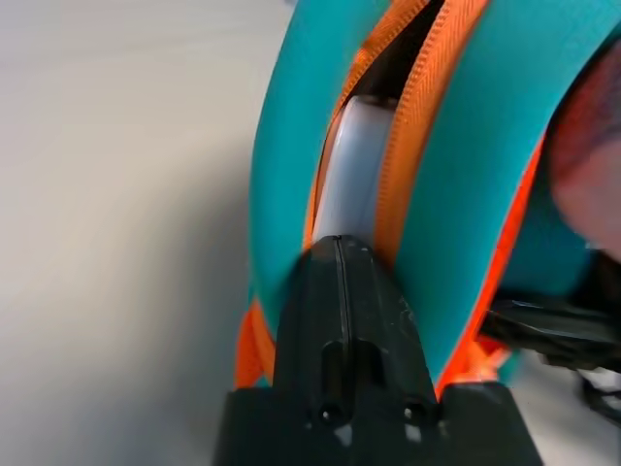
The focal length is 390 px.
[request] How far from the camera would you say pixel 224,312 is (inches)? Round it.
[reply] Approximately 10 in.
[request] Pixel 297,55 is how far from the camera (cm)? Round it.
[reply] It's 10 cm away.
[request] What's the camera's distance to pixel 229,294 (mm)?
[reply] Close to 265 mm.
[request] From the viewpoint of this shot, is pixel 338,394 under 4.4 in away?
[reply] Yes.
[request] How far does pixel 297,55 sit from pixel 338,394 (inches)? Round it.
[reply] Looks like 3 in.
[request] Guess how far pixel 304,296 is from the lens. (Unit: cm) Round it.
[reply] 9 cm, roughly.
